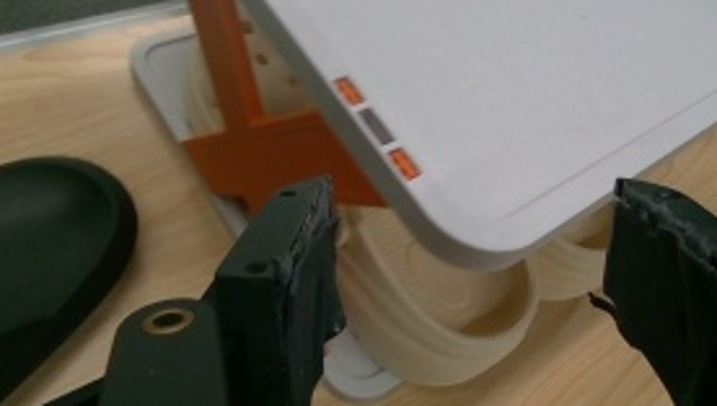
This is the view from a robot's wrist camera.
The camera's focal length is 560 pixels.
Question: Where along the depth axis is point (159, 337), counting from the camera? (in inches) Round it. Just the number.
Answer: 3

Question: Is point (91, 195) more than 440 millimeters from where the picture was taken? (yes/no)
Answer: No.

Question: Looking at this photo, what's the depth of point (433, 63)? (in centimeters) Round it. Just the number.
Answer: 17

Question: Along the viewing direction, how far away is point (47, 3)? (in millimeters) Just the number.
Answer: 1208

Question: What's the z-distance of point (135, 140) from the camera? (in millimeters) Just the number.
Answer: 337

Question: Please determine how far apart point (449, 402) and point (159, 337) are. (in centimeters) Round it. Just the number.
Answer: 25

